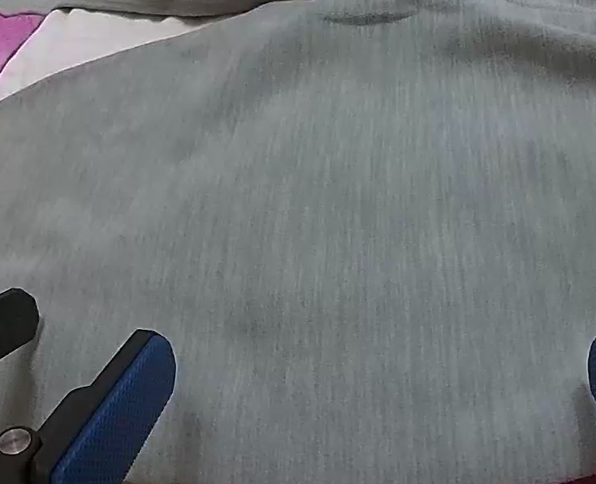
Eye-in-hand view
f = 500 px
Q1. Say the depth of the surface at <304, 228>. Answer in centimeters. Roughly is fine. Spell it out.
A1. Sixteen centimetres

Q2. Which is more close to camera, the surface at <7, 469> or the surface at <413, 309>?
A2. The surface at <7, 469>

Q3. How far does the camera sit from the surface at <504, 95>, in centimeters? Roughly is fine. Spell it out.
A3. Sixteen centimetres

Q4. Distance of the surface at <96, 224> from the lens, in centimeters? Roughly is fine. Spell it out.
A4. Nineteen centimetres

